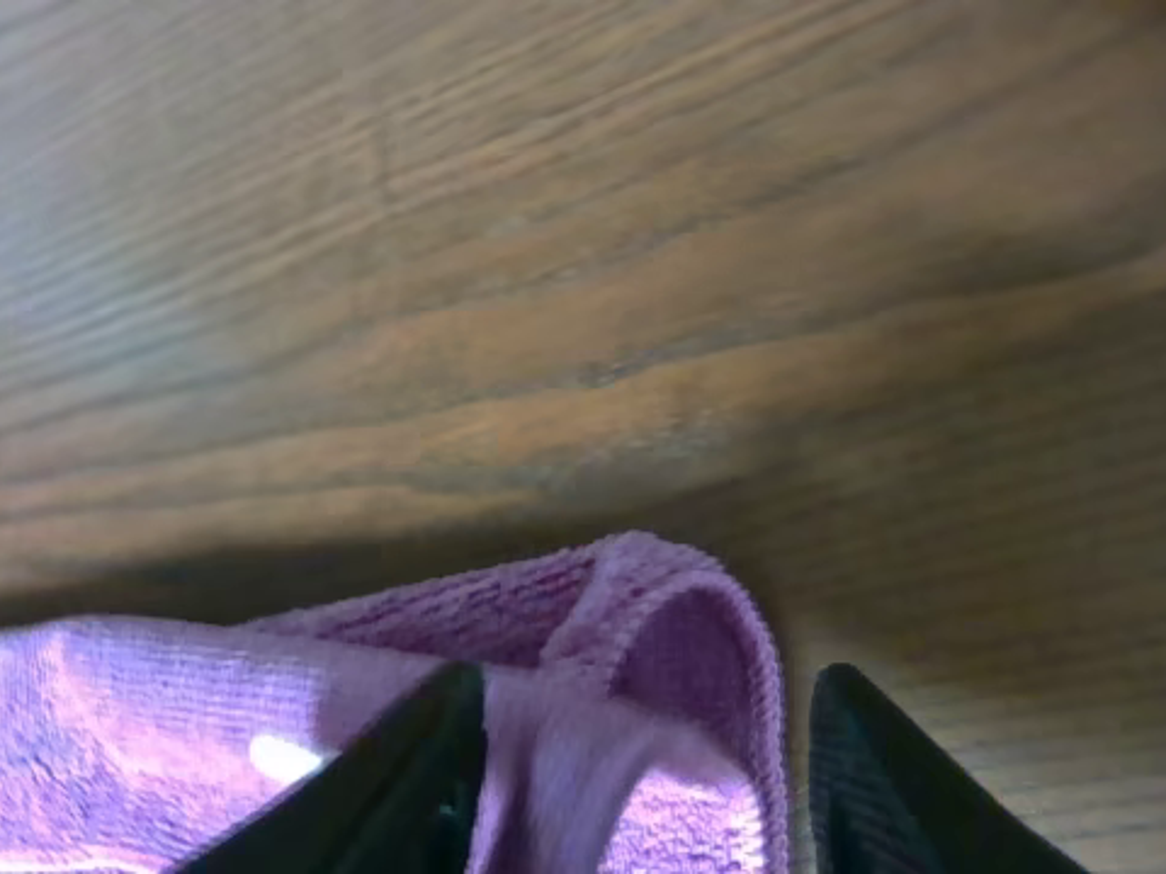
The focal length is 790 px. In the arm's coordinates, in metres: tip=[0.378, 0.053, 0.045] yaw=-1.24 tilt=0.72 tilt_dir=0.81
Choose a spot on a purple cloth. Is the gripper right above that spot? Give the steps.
Purple cloth: at (66, 729)
Where the gripper would land: (734, 688)
Offset right in the picture ≈ -0.139 m
Offset up in the picture ≈ -0.014 m
Picture right, in the arm's axes = (cos(yaw), sin(yaw)) = (cos(-1.24), sin(-1.24)) = (0.325, -0.946)
Picture up, in the arm's axes = (-sin(yaw), cos(yaw)) = (0.946, 0.325)
Move = offset right * picture right + offset up * picture up = -0.139 * (0.325, -0.946) + (-0.014) * (0.946, 0.325) = (-0.058, 0.127) m
Goal = tip + move = (0.378, 0.053) + (-0.058, 0.127) = (0.320, 0.180) m
Distance to move = sqrt((-0.058)^2 + 0.127^2) = 0.140 m
Lined up (within 0.02 m)? 0.140 >= 0.02, so no
